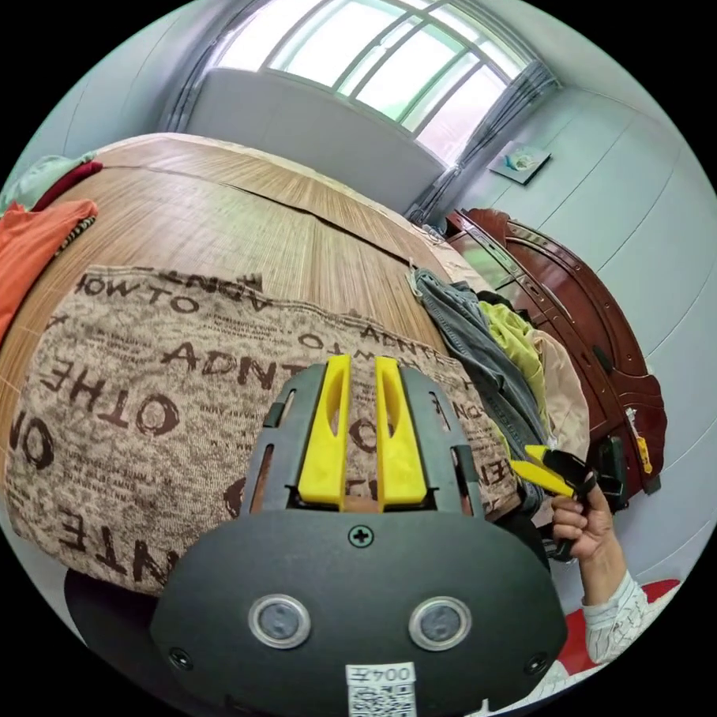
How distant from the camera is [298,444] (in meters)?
0.074

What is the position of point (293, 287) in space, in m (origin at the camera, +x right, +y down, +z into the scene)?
(-0.123, -0.135, 0.400)

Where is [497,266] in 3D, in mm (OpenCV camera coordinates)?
(1075, -715, 1448)

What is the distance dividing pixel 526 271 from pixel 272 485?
6.051 ft

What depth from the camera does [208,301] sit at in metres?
0.250

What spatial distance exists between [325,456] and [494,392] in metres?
0.543

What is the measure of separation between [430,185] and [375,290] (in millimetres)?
2536

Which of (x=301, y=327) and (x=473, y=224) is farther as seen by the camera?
(x=473, y=224)

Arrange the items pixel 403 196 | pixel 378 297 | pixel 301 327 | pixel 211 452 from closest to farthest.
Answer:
pixel 211 452 → pixel 301 327 → pixel 378 297 → pixel 403 196

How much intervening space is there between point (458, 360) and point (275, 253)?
52.5cm

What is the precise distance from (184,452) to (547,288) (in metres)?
1.800

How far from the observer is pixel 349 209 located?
3.238 ft

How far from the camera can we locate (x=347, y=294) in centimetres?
49.7

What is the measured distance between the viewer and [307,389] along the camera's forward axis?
97mm

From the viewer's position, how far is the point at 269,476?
6.3cm

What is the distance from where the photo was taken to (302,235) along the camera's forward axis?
551 millimetres

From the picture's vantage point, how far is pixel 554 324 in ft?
3.422

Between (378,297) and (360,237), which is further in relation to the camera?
(360,237)

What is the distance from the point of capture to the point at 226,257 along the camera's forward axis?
35.5 cm

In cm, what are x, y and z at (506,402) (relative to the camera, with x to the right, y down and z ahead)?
(36.1, 10.5, 46.9)

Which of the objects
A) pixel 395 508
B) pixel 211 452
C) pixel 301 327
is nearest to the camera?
pixel 395 508

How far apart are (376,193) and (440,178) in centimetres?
78.8

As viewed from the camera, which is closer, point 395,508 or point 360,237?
point 395,508
